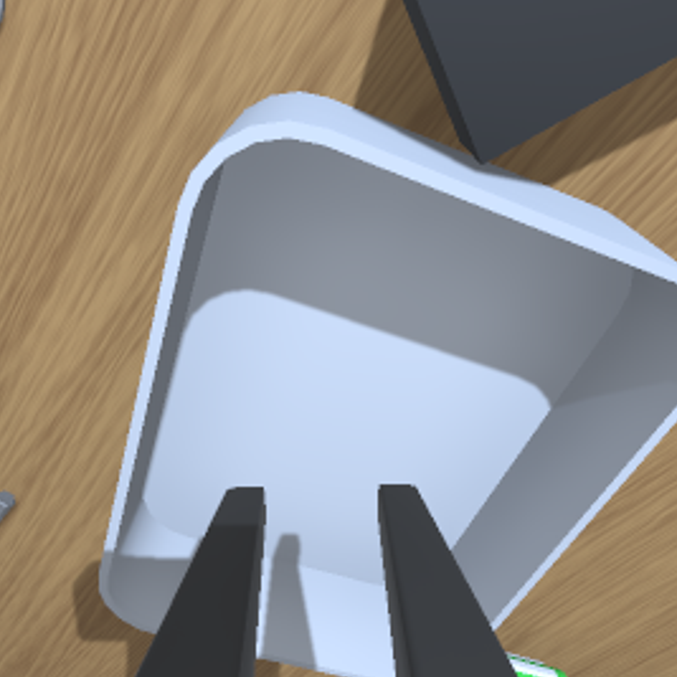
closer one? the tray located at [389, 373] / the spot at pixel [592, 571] tray located at [389, 373]
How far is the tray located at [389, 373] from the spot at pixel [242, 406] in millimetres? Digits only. 48
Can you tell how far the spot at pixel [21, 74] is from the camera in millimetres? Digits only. 148
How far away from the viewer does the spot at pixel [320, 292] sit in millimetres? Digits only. 171
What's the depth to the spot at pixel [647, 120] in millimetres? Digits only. 156
